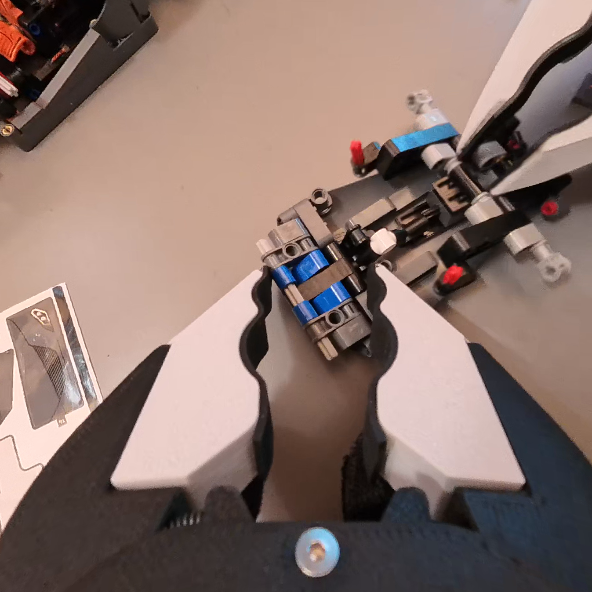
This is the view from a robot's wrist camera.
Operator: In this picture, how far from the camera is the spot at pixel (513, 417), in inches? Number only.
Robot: 2.7
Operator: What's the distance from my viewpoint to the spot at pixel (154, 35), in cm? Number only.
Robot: 21.5
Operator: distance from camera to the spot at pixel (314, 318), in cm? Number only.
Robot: 13.4
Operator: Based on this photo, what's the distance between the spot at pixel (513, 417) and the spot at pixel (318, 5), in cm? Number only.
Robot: 23.4
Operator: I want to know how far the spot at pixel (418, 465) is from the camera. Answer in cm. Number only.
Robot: 6.2
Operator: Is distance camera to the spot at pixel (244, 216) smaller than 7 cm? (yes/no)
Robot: no
